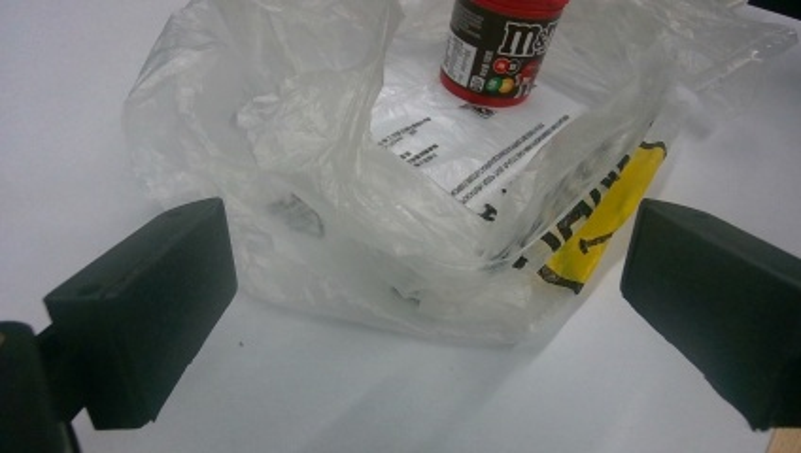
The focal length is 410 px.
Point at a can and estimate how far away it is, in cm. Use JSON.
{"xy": [501, 46], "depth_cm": 24.1}
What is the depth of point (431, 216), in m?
0.147
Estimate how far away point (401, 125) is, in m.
0.245
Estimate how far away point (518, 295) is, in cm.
15.6
